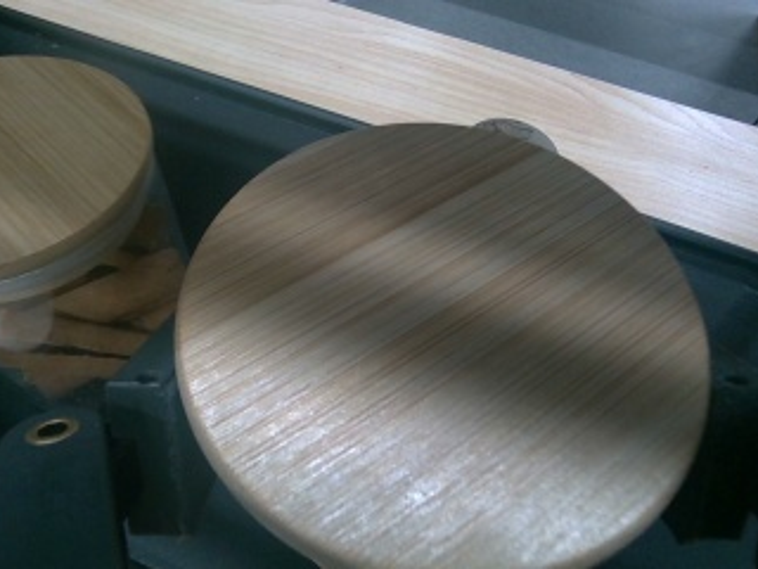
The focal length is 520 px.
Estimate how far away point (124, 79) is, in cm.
23.5
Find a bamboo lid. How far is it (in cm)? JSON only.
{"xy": [10, 136], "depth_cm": 10.6}
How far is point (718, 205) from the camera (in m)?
0.237
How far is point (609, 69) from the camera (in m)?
1.319
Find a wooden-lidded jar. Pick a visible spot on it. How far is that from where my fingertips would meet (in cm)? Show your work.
Where the fingertips would meet: at (407, 314), depth ≈ 11.2 cm
Wooden-lidded jar: at (20, 231), depth ≈ 9.4 cm
Ahead = object depth - fingertip depth = 9.4 - 11.2 = -1.8 cm
Right of the fingertips ≈ -7.2 cm
Down from the fingertips ≈ -1.6 cm
Straight-line distance = √(ahead² + right² + down²) = √((-1.8)² + (-7.2)² + (-1.6)²) = 7.6 cm
